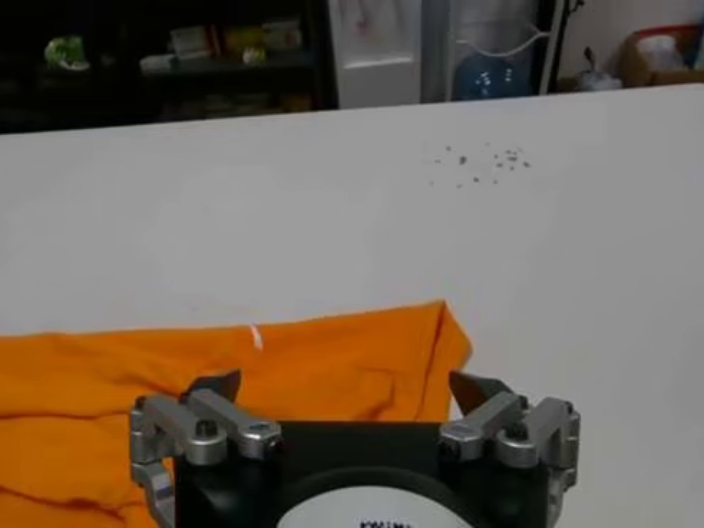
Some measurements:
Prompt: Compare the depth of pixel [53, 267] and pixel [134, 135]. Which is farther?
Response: Pixel [134, 135]

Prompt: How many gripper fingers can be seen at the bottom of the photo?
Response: Two fingers

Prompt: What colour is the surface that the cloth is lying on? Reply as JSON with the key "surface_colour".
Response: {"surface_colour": "white"}

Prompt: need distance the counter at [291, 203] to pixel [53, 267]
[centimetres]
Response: 26 cm

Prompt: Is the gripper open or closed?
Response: The gripper is open.

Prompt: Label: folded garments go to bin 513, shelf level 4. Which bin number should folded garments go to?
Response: Bin 513

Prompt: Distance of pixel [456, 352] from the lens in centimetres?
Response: 36 cm

